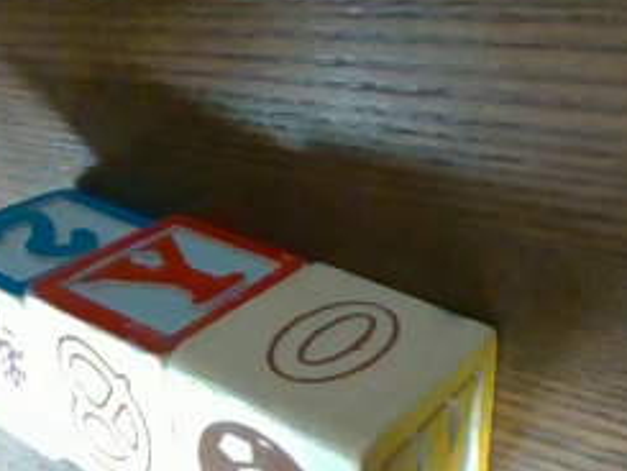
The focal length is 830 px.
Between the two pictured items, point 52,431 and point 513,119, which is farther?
point 52,431

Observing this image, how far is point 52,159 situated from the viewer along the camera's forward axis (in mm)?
162

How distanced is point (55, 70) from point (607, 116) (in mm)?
100

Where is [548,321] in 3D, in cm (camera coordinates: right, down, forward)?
(3.0, 1.1, 10.2)

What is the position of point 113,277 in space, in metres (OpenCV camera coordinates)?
(-0.028, 0.006, 0.121)

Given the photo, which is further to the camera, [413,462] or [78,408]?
[78,408]

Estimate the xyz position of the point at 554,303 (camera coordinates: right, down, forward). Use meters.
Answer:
(0.030, 0.008, 0.100)

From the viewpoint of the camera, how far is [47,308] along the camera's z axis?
117mm

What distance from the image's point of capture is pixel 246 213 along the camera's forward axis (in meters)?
0.131

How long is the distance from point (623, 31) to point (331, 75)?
40 mm

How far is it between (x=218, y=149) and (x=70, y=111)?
0.120 feet

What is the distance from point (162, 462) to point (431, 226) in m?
0.047

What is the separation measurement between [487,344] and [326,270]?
0.027 metres

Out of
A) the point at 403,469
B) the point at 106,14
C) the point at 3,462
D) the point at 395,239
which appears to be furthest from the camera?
the point at 3,462

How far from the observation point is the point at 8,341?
0.418 feet

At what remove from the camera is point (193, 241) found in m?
0.129

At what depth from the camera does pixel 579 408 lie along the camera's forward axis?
0.103 meters

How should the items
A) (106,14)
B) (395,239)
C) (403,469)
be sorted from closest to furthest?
(403,469), (395,239), (106,14)

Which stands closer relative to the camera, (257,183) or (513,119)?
(513,119)

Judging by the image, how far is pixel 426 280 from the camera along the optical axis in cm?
11.2

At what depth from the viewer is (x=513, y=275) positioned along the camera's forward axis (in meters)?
0.103

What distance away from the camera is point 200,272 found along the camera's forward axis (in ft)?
0.396
